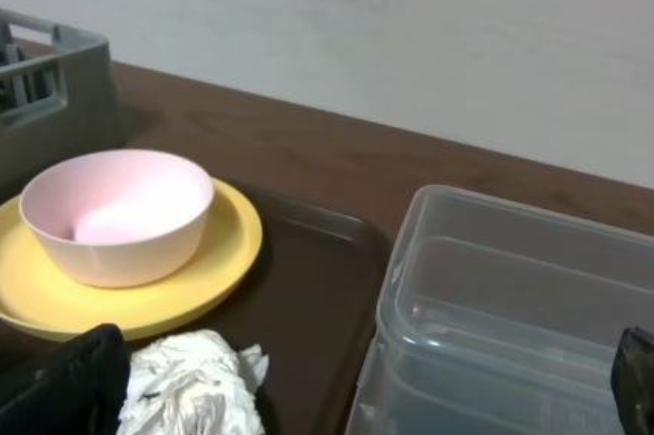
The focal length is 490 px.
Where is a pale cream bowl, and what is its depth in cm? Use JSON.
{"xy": [114, 206], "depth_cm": 36.5}
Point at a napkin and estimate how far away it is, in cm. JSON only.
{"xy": [188, 413], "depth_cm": 22.6}
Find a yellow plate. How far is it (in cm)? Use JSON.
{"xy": [53, 306], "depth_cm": 29.4}
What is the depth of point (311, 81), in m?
0.61
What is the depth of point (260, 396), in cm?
26.3
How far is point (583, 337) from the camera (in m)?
0.33
